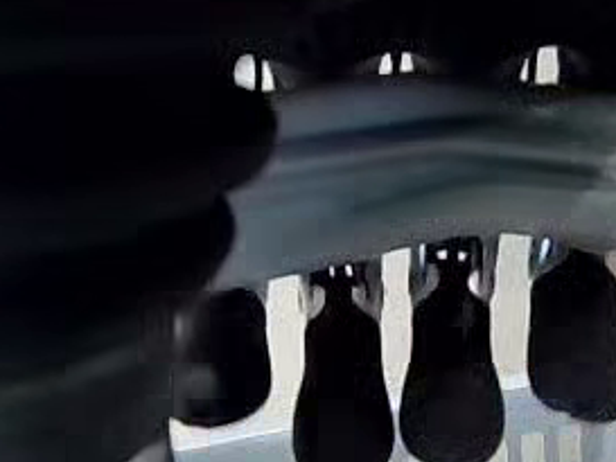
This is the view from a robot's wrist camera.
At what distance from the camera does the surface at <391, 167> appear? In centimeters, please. 7.9 centimeters.
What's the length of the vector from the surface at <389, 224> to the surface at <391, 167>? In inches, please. 0.3 inches.
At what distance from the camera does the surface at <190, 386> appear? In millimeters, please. 101 millimeters.
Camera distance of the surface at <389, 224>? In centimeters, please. 8.1 centimeters.
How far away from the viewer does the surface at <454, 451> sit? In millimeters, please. 113 millimeters.
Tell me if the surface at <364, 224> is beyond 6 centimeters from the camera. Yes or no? Yes.
